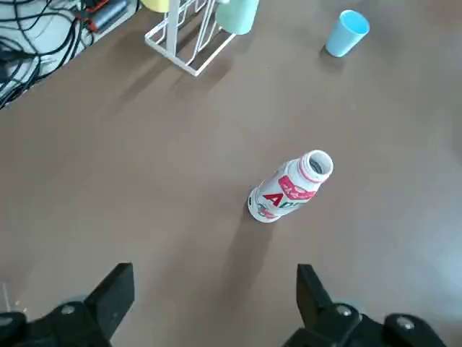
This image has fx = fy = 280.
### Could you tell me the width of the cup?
2.6 inches

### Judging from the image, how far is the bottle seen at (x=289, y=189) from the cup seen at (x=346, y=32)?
19.0 inches

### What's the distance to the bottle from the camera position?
14.7 inches

